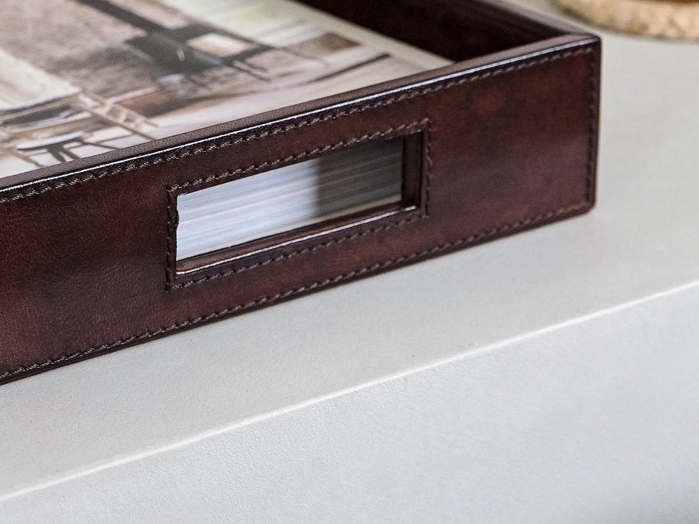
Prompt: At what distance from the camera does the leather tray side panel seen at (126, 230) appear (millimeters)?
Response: Maybe 899 millimeters.

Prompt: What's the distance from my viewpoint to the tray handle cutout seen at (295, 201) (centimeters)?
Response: 95.2 centimeters or so.

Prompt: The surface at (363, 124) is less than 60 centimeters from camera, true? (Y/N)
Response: N.

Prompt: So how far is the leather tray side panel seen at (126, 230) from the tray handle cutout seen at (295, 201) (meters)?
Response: Around 0.080 meters, point to point.

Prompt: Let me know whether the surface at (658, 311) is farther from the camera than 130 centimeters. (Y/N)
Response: N.

